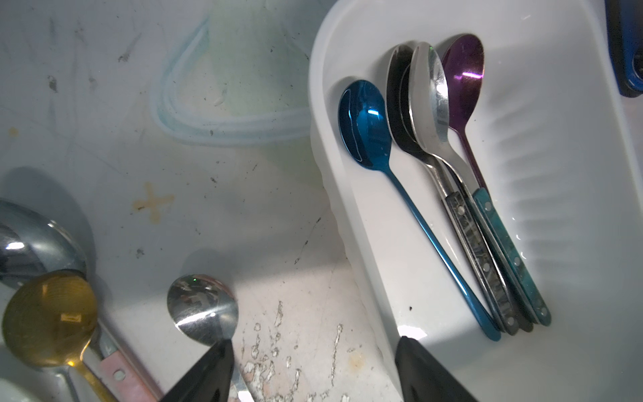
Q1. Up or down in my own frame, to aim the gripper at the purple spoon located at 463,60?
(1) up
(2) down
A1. 1

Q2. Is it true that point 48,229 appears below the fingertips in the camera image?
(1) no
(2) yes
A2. 1

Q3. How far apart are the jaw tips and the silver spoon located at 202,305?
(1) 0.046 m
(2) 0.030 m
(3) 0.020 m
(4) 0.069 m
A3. 4

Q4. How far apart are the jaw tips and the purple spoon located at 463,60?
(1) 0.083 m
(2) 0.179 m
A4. 2

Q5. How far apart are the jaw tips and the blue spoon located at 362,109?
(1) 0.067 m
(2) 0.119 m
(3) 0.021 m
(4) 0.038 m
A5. 2

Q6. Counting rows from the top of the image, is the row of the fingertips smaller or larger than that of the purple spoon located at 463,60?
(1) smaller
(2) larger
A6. 2

